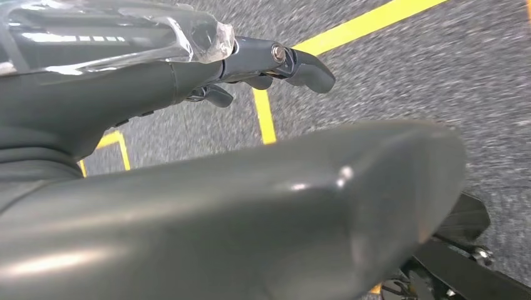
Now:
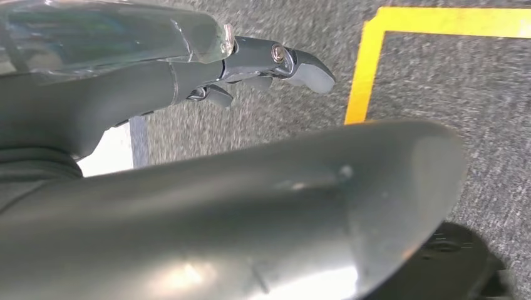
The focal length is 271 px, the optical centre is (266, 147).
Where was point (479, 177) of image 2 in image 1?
out of view
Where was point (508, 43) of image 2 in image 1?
out of view
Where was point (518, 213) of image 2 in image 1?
out of view
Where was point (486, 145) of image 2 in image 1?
out of view
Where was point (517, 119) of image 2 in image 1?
out of view
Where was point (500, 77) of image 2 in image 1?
out of view
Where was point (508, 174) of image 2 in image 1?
out of view
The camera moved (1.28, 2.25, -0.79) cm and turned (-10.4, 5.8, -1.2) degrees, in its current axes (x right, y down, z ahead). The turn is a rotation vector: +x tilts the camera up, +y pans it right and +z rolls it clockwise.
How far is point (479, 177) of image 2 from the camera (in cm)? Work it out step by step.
In image 1: out of view, so can't triangulate
Estimated depth ~ 40.2 cm
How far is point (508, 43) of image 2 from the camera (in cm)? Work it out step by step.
In image 1: out of view, so can't triangulate
Estimated depth ~ 34.9 cm
